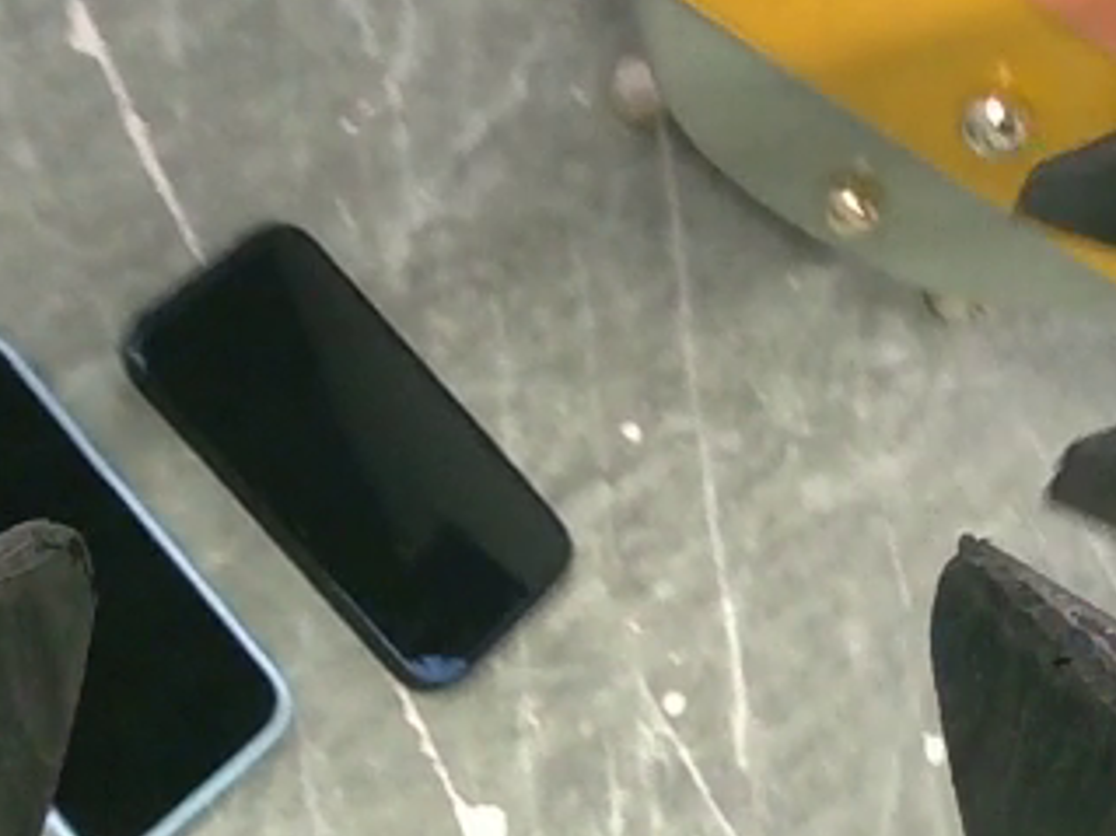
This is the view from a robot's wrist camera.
Which way, left or right, should you tell someone standing in front of the camera and facing it to turn so the black phone seen at x=278, y=365 is straight ahead? right
Swinging the camera left or right: which one points it more at the black phone seen at x=278, y=365? left
